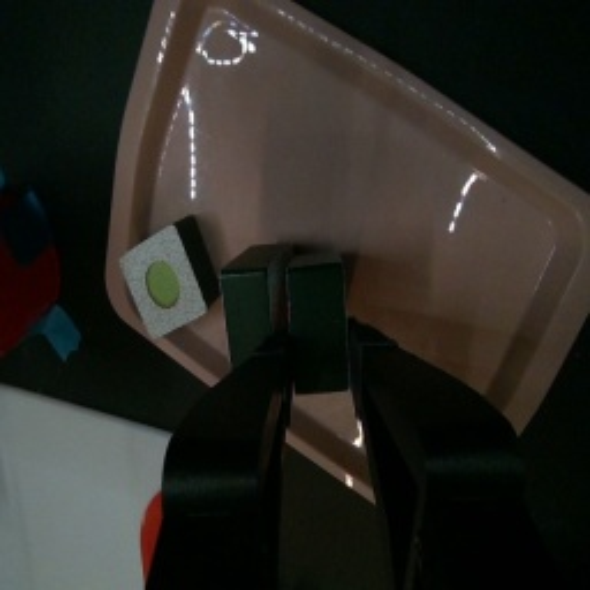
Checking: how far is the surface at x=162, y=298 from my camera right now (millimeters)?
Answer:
approximately 187 millimeters
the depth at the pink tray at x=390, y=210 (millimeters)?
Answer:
approximately 166 millimeters
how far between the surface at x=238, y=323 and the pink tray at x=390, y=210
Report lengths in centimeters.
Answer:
approximately 8.0 centimeters
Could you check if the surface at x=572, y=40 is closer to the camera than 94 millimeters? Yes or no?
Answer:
no
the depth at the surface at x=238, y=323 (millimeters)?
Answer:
approximately 138 millimeters
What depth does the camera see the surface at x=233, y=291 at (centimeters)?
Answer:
approximately 13.6 centimeters
